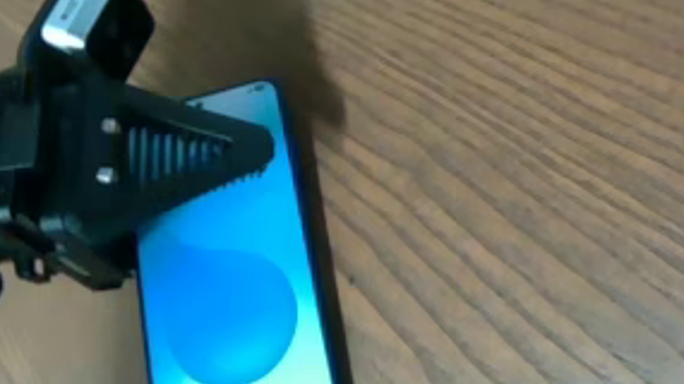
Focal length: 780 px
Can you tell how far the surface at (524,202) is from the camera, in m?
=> About 0.259 metres
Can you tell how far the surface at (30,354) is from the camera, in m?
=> About 0.505 metres
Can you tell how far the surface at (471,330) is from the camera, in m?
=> About 0.266 metres
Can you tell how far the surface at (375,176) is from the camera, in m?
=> About 0.309 metres
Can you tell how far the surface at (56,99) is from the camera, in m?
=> About 0.308 metres
